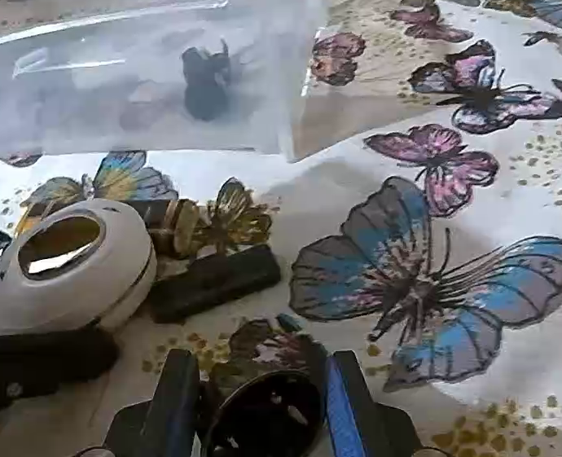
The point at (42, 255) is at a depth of 15cm.
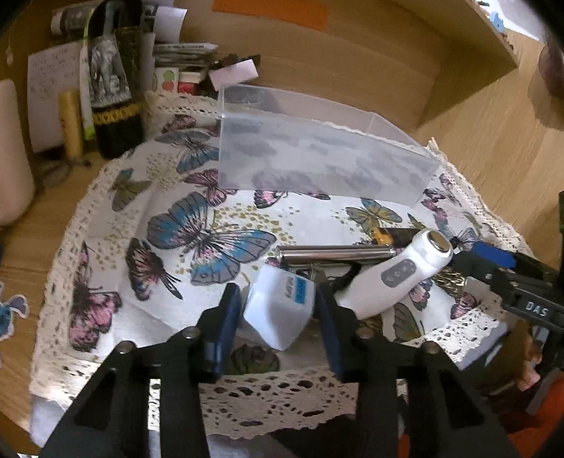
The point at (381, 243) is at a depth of 19cm.
